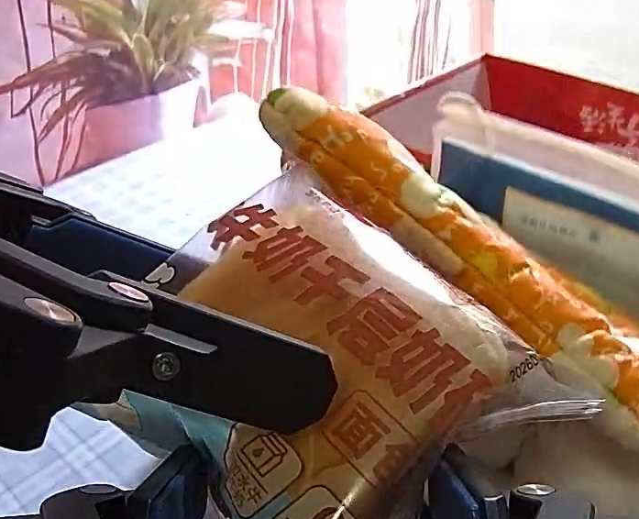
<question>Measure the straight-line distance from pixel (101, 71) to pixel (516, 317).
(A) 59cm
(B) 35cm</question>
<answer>A</answer>
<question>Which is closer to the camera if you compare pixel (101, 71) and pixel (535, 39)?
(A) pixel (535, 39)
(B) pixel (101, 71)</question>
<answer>B</answer>
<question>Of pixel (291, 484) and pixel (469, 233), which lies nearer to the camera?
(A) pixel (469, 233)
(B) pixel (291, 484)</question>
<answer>B</answer>
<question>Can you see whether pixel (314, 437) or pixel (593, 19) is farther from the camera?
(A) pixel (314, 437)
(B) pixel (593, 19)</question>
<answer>B</answer>
